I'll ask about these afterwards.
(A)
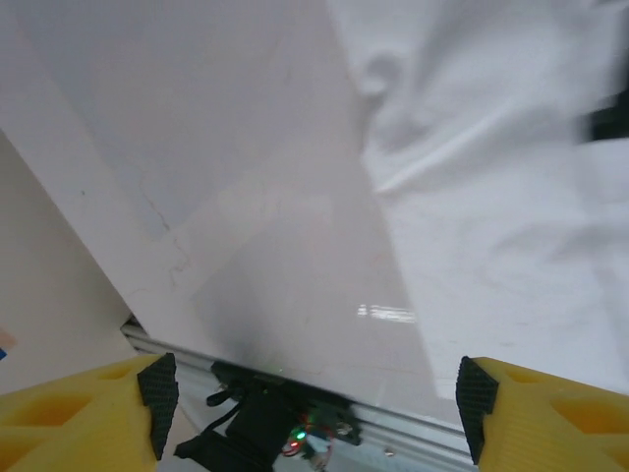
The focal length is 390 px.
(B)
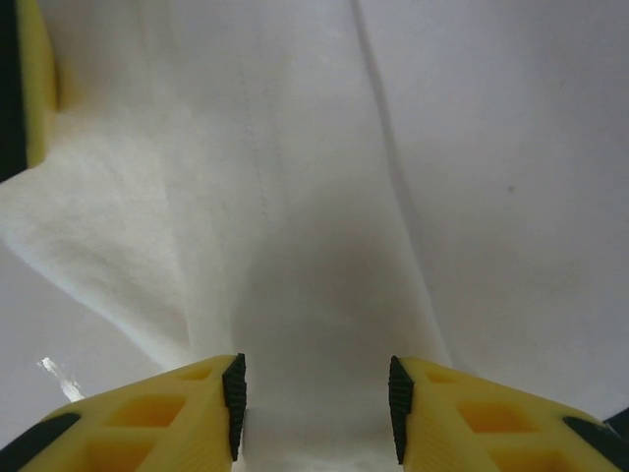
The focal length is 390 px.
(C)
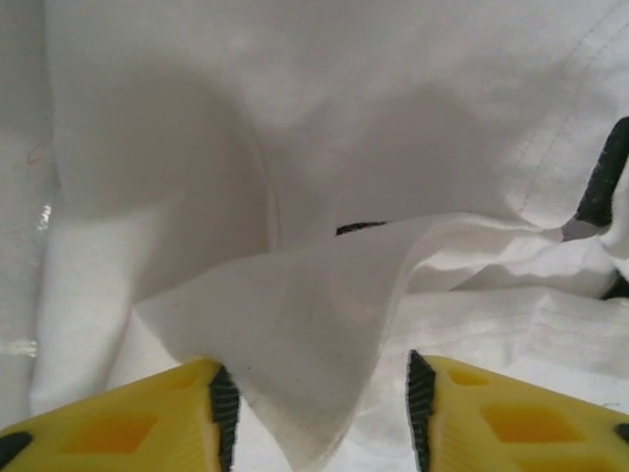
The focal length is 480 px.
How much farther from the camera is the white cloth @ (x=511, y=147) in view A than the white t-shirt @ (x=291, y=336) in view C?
7.0cm

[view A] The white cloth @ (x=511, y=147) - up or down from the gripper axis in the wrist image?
up

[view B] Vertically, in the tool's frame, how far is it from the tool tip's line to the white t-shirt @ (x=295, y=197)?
3.3cm up

